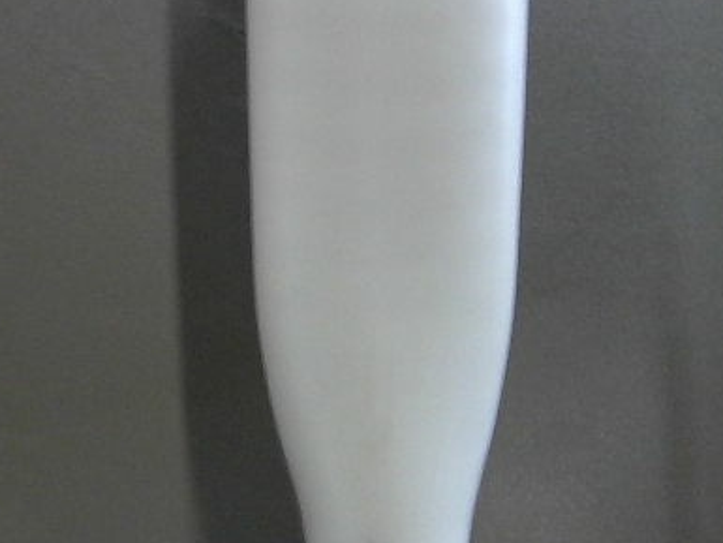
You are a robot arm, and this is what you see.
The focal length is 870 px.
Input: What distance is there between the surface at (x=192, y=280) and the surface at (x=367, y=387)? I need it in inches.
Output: 3.3 in
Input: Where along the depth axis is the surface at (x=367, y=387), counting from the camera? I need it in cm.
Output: 12.0 cm
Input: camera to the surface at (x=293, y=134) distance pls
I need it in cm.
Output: 11.9 cm
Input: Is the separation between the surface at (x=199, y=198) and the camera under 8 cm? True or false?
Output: false
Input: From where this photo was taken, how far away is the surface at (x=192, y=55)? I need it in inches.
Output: 7.4 in
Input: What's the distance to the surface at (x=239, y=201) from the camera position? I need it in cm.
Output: 19.2 cm
